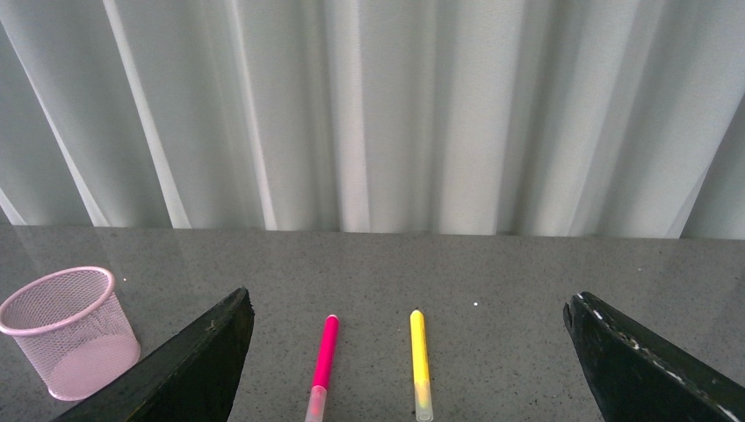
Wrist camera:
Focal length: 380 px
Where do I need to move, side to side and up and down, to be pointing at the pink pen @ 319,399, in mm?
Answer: 61 mm to the left, 261 mm down.
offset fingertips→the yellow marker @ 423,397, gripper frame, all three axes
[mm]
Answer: 38 mm to the right, 260 mm down, 155 mm forward.
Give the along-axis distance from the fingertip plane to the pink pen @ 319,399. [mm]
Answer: Around 153 mm.
